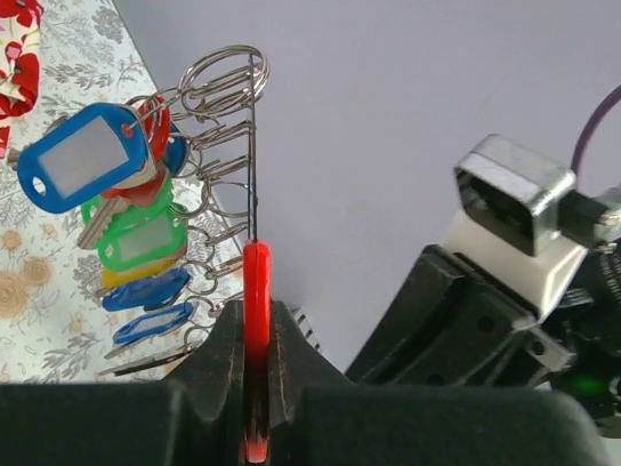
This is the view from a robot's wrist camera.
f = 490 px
Which one is more in the foreground, the spot at pixel <398, 294> or the spot at pixel <443, 128>?
the spot at pixel <398, 294>
Can you estimate how far the spot at pixel <398, 294> is from the spot at pixel <154, 87>?
around 62.2 centimeters
From the camera, how far is the spot at pixel <339, 319>?
around 85.2 centimeters
which one is more distant the spot at pixel <154, 87> or the spot at pixel <5, 275>
the spot at pixel <154, 87>
Is the spot at pixel <200, 32> less than 40 centimeters from the camera? (yes/no)
no
Can you tell how far the spot at pixel <509, 185> is from the camera?
around 20.3 centimeters
